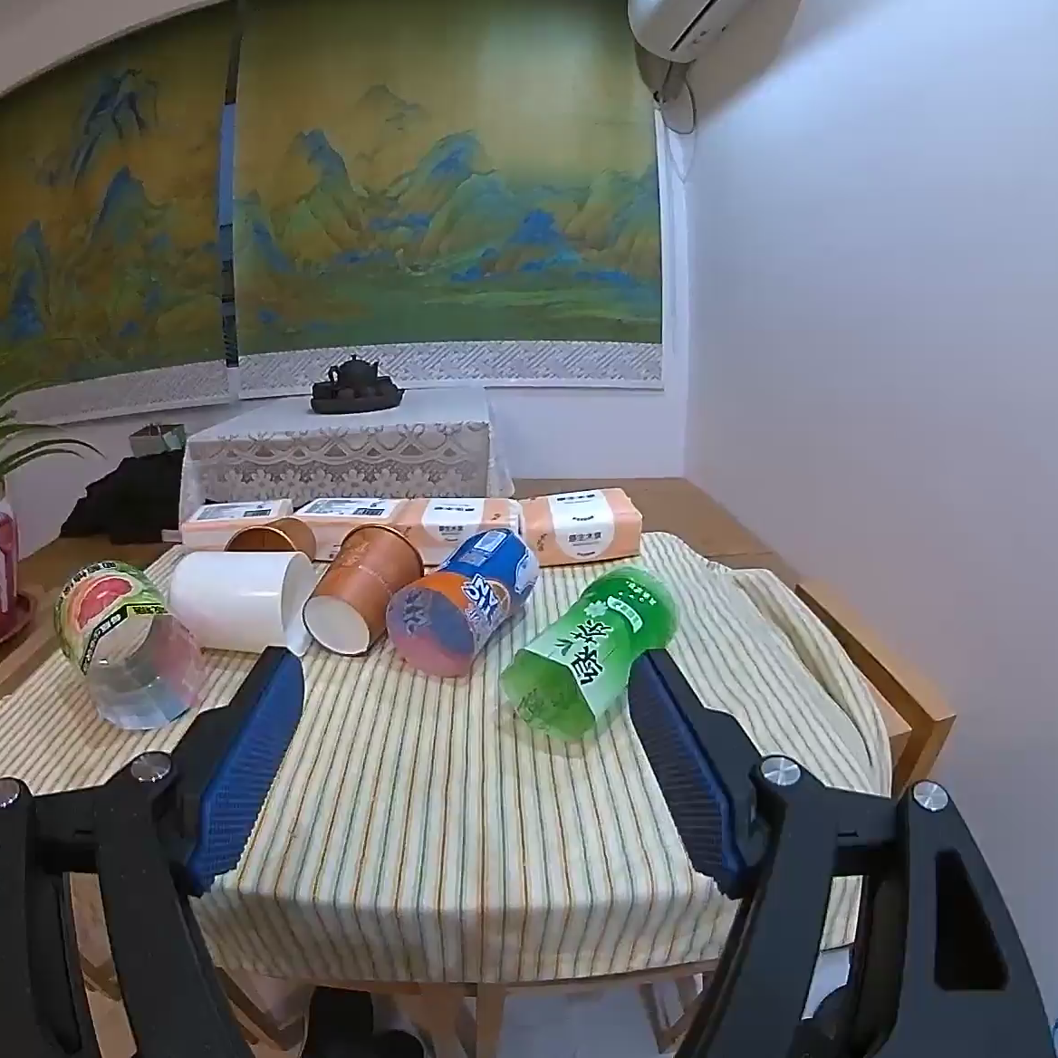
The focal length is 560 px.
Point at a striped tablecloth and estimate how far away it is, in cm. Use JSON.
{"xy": [426, 787], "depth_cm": 26.4}
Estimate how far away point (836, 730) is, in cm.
26.9
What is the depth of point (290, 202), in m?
1.640
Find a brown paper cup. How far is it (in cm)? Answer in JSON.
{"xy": [364, 591], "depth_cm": 37.9}
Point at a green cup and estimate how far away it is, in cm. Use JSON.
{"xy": [584, 651], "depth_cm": 28.6}
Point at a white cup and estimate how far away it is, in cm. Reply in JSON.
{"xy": [240, 601], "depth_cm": 34.9}
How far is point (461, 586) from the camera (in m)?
0.355
